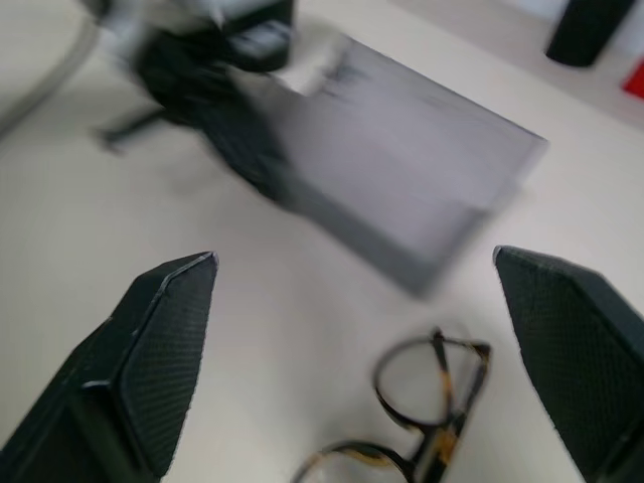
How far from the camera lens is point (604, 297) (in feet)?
0.224

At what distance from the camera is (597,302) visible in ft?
0.219

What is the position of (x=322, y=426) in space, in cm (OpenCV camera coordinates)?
(0.3, 8.4, 18.1)

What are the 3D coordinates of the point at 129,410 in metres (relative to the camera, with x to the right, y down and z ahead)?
(-0.028, 0.025, 0.059)

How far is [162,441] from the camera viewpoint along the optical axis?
0.069 m

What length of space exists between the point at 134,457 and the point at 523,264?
0.280 feet

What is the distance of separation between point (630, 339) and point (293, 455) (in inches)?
5.84

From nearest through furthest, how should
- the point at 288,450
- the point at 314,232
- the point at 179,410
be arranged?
the point at 179,410
the point at 288,450
the point at 314,232

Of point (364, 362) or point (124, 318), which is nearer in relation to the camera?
point (124, 318)

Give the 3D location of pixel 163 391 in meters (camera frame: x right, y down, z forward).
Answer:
(-0.027, 0.026, 0.069)

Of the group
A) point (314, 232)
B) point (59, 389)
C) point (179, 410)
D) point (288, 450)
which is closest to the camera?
point (59, 389)

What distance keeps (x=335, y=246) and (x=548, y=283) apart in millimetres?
178

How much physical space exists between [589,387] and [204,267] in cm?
8.0

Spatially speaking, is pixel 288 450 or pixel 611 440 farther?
pixel 288 450

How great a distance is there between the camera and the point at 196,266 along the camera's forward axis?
0.087 meters

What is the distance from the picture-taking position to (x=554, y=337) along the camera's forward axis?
76 mm

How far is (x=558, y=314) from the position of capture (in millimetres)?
75

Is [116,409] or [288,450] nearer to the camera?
[116,409]

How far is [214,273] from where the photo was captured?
3.98 inches

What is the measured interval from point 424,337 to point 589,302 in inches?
5.98

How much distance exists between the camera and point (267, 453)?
17.1 centimetres

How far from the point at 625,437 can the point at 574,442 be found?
1.2 cm

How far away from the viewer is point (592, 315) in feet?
0.217
